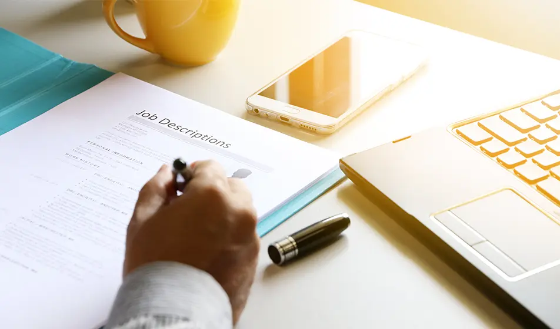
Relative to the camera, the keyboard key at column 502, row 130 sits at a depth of 591 millimeters.
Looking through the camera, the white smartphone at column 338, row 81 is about 682 millimeters away.
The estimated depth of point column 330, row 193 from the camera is 580 millimeters.
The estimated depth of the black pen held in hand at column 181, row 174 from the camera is 498 millimeters.
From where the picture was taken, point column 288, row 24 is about 810 millimeters away.
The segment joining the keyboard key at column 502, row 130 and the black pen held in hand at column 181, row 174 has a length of 234 millimeters.
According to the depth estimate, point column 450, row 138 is 596 millimeters from the camera.
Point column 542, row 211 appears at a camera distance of 535 millimeters.
